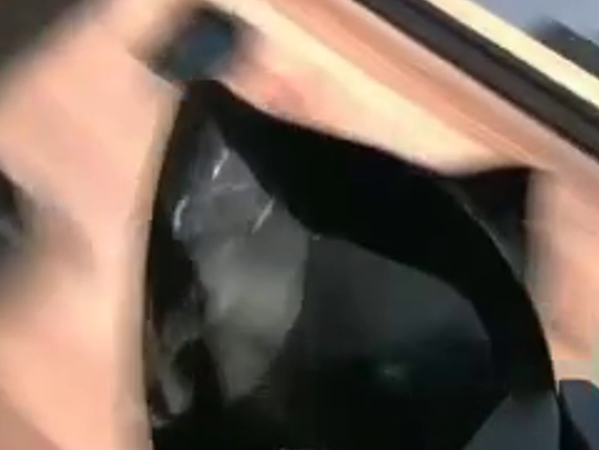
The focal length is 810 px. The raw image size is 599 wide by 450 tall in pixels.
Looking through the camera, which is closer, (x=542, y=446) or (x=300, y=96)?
(x=542, y=446)

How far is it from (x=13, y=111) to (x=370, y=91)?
0.27 m

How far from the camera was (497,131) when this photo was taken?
475mm

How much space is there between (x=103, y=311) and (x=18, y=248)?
8.1cm

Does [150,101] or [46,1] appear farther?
[46,1]

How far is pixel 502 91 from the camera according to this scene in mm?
483

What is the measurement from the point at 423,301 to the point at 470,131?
364 mm

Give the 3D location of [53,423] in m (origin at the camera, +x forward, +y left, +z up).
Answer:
(0.499, 0.136, -0.114)

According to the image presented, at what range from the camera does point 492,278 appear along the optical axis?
0.415 ft

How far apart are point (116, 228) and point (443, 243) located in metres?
0.44

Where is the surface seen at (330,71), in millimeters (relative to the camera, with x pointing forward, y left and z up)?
(546, -23, 100)

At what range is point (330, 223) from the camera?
143 millimetres

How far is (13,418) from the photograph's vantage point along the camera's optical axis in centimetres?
51.1

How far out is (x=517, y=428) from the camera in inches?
3.27

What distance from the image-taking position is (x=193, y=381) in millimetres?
149

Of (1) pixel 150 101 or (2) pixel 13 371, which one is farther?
(1) pixel 150 101

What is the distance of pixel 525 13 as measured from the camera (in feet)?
5.31
